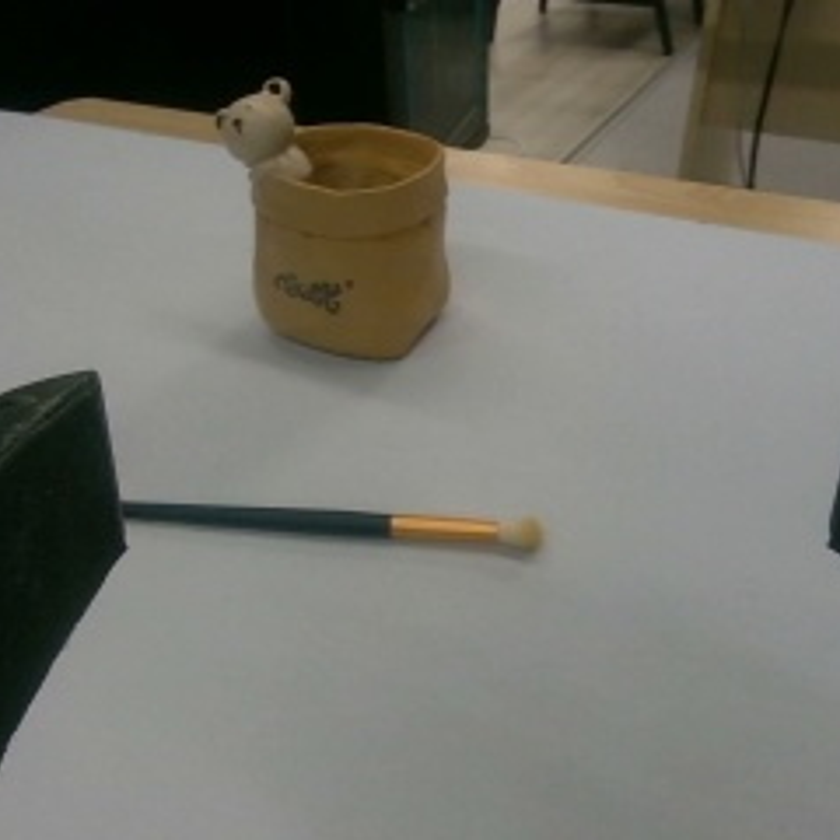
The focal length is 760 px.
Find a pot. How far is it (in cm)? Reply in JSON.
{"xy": [351, 246], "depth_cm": 28.8}
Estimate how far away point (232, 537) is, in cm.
25.0
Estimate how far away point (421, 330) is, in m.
0.327
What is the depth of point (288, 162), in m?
0.288
